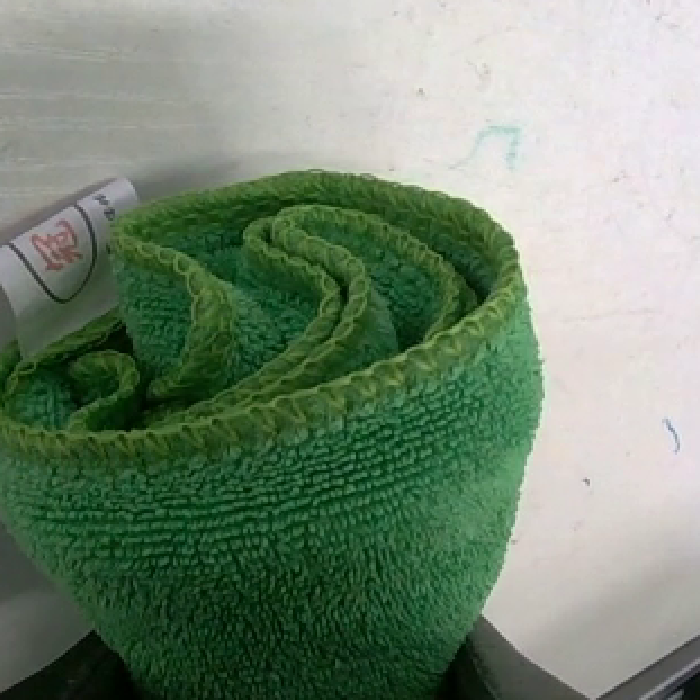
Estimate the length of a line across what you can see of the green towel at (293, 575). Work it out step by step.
True size ≈ 5.4 cm
Edge pixels: (13, 532), (480, 604)
Size in the image = √((480 − 13)² + (604 − 532)²) = 473 px
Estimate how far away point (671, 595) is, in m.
0.37
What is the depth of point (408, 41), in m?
0.15
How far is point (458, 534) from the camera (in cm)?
9.5
